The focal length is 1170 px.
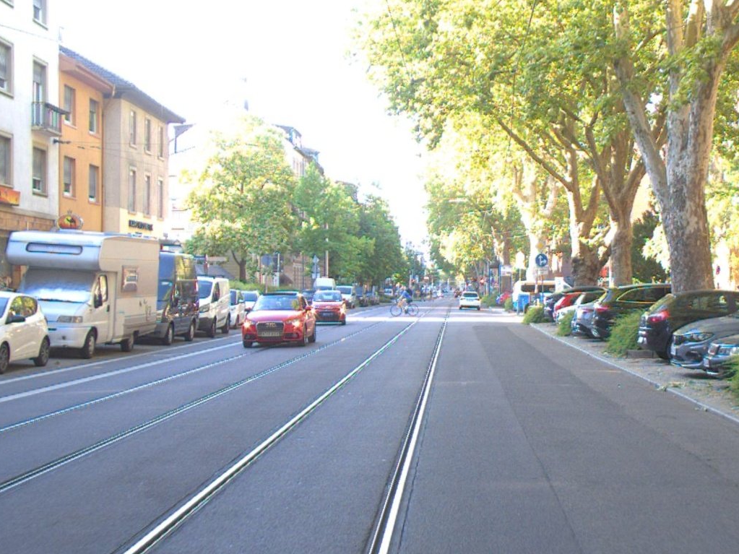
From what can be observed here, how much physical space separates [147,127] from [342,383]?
1622 inches

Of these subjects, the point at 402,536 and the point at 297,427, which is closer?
the point at 402,536

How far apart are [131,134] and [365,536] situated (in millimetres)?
50008

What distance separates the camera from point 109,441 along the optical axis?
39.8 ft

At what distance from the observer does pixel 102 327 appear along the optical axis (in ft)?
94.5

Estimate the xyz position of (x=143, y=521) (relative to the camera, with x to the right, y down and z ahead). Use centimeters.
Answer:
(-152, 157, 801)

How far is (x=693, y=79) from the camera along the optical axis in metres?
25.3

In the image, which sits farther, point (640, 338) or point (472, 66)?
point (472, 66)

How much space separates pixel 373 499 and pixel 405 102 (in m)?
33.8

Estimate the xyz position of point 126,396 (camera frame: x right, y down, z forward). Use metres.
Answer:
(-3.54, 1.66, 17.42)

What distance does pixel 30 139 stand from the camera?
44890mm

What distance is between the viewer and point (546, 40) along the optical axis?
35.8 m

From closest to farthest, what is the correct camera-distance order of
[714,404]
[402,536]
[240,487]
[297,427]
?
[402,536] < [240,487] < [297,427] < [714,404]

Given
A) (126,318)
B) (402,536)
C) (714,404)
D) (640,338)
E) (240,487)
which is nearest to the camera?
(402,536)

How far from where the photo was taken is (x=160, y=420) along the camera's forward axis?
559 inches

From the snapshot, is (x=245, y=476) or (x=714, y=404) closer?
(x=245, y=476)

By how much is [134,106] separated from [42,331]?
1253 inches

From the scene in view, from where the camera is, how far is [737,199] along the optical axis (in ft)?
204

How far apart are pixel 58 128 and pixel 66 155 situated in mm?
1265

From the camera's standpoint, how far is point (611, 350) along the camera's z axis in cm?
2910

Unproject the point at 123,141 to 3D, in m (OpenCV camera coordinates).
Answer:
(-11.05, -5.80, 53.91)

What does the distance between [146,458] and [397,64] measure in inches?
1325

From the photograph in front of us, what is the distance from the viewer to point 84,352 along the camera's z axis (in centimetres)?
2817
